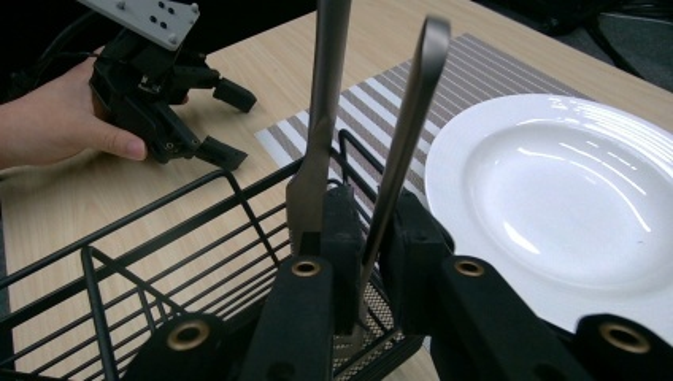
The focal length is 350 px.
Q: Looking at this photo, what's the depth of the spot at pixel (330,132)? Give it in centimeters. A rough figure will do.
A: approximately 14 cm
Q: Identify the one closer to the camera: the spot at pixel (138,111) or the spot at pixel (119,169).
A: the spot at pixel (138,111)
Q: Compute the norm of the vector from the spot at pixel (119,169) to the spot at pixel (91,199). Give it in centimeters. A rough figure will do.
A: approximately 4 cm
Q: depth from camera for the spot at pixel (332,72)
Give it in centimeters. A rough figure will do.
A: approximately 13 cm
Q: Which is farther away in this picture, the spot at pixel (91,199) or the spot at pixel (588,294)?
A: the spot at pixel (91,199)
